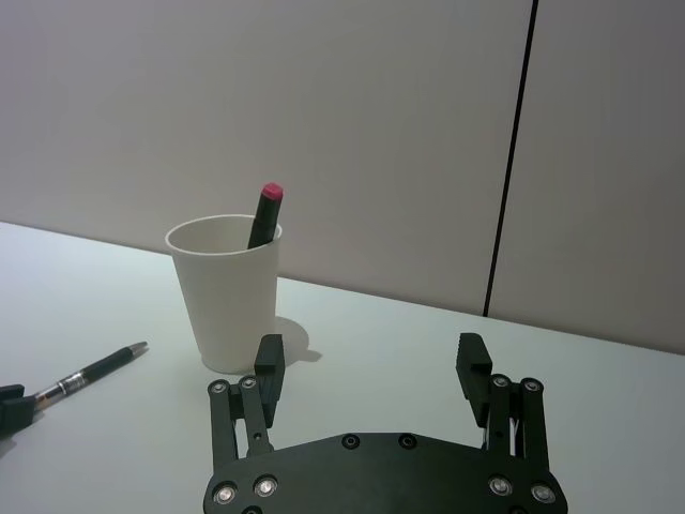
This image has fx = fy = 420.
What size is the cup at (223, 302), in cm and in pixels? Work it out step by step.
Actual span ≈ 12.9 cm
Edge pixels: (223, 215), (223, 372)
Apparent span = 372 - 215 = 157 px
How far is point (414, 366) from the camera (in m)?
0.357
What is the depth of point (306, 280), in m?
0.503
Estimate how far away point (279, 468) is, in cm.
10.7
